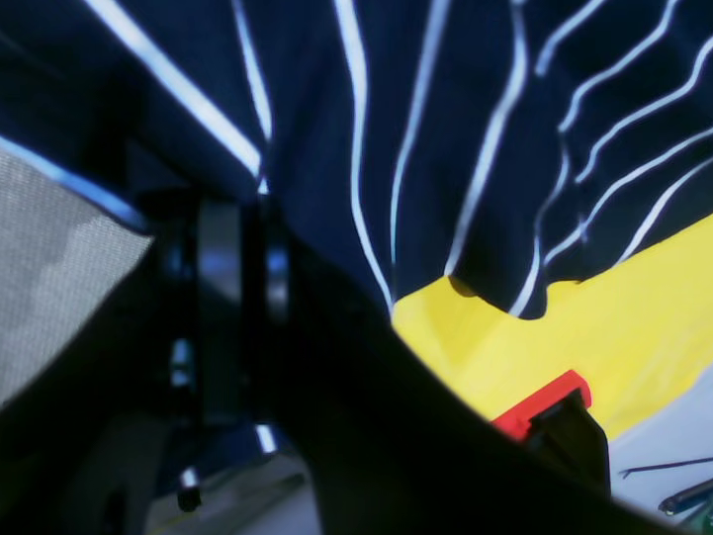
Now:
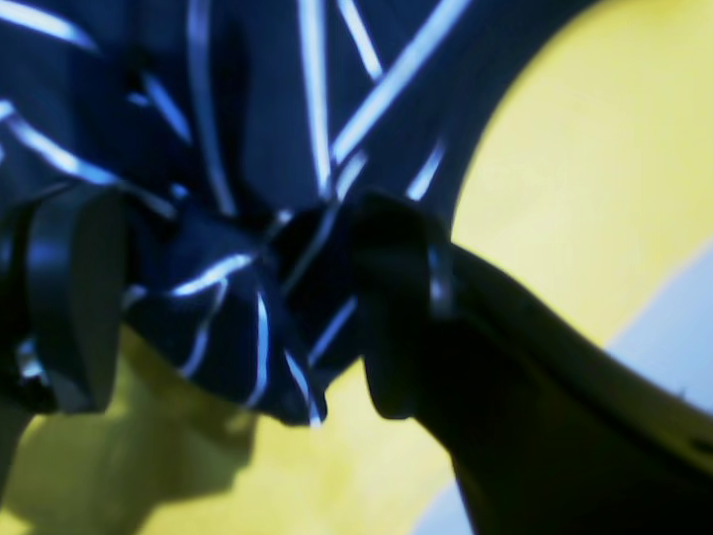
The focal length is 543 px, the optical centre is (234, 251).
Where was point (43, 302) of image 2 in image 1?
moved
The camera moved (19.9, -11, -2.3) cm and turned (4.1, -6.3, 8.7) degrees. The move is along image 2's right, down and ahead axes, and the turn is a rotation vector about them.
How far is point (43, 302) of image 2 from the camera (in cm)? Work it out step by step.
Match in image 1: it moved, so can't triangulate
Estimated depth ≈ 8.2 cm
